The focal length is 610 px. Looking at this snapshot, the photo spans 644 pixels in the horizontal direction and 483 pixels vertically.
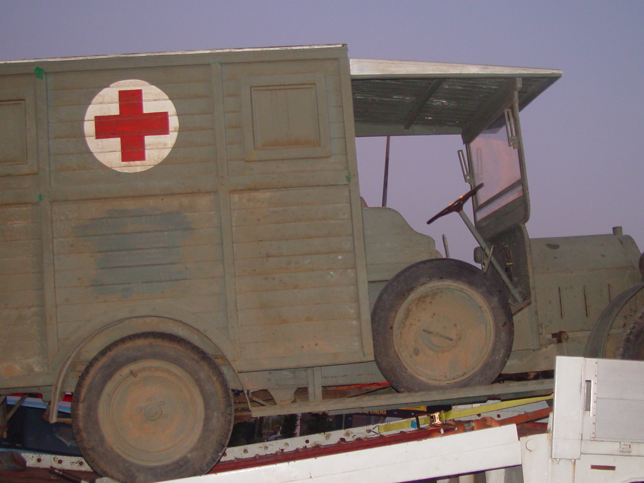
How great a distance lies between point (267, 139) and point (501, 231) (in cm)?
191

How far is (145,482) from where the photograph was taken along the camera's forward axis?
3155mm

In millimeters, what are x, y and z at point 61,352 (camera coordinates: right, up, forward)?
(-1366, -586, 3262)

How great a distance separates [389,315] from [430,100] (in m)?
1.78

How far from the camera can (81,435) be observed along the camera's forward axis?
3165 millimetres

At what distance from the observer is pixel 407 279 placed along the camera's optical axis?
3.48m

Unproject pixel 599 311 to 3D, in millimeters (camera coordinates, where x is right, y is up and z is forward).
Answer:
(1892, -474, 3990)

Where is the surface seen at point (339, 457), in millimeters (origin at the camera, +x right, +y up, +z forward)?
(86, -1040, 2876)

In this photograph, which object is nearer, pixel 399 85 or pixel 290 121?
pixel 290 121

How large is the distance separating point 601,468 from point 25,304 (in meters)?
3.04

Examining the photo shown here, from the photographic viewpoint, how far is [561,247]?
165 inches

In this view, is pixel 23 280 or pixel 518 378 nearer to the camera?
pixel 23 280

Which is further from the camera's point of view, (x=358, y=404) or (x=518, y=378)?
(x=518, y=378)

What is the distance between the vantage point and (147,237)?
10.9 feet

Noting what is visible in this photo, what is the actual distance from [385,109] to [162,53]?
5.86ft

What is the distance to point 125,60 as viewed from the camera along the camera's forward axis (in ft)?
11.3

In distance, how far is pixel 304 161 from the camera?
134 inches

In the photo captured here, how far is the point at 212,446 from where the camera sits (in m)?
3.18

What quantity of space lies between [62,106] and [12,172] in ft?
1.44

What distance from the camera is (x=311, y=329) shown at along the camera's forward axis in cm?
330

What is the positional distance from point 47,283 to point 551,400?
304 centimetres
